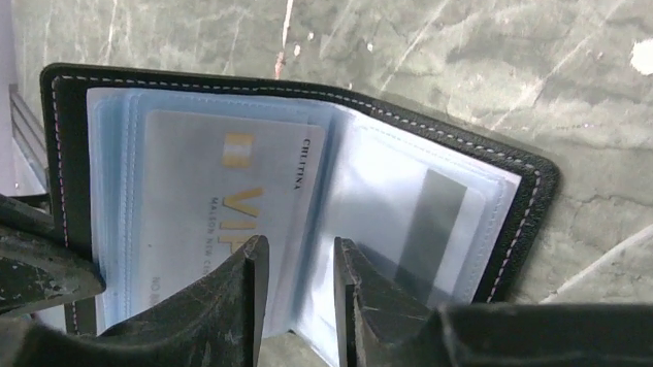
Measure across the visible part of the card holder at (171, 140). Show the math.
Physical size ~ 13.4 cm
Edge pixels: (53, 191), (528, 249)
Size in pixels = sqrt((528 - 53)**2 + (249 - 191)**2) = 479 px
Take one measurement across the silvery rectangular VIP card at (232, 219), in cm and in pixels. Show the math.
Physical size ~ 5.6 cm
Edge pixels: (139, 211), (304, 226)
Size in pixels = sqrt((304 - 139)**2 + (226 - 211)**2) = 166 px
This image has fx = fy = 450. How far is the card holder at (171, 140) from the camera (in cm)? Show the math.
Distance = focal length * physical size / size in pixels = 450 * 13.4 / 479 = 12.6 cm
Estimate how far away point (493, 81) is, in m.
0.116
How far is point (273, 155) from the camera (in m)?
0.143
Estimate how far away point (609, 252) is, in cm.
10.2
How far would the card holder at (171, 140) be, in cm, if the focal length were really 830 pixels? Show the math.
Distance = focal length * physical size / size in pixels = 830 * 13.4 / 479 = 23.2 cm
